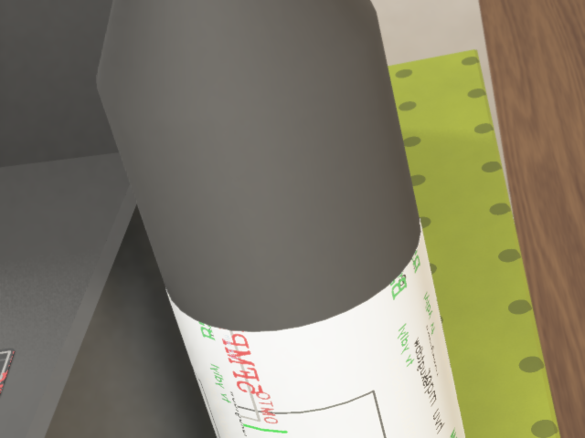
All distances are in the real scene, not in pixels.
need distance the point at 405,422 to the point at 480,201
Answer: 29.4 centimeters.
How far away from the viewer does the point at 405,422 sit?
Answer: 45.6 centimeters.
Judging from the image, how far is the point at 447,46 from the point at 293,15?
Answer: 67.6 centimeters.
